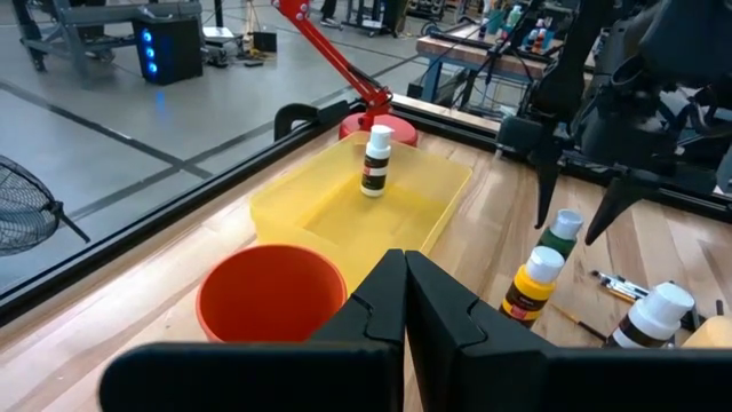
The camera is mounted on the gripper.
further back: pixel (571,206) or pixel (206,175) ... pixel (206,175)
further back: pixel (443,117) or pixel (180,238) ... pixel (443,117)
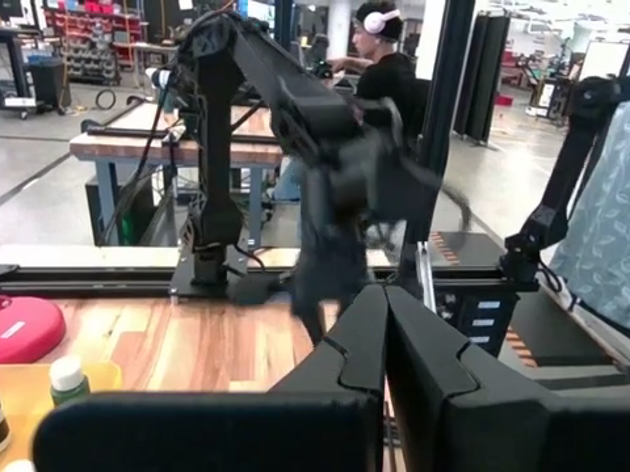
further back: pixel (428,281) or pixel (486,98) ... pixel (486,98)
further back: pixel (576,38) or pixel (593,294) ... pixel (576,38)
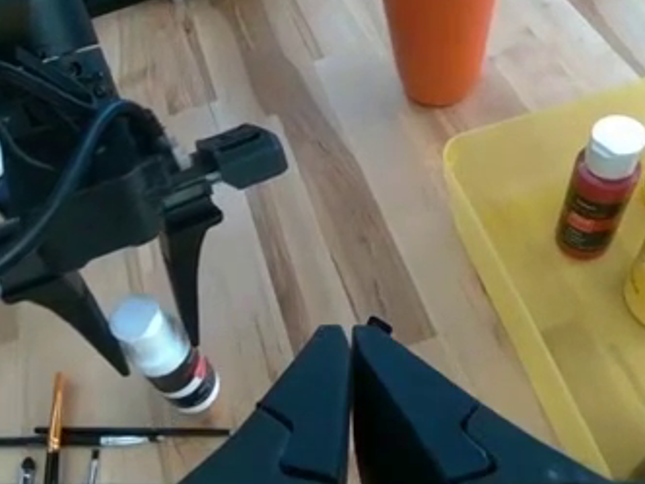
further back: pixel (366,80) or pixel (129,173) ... pixel (366,80)
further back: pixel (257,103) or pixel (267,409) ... pixel (257,103)
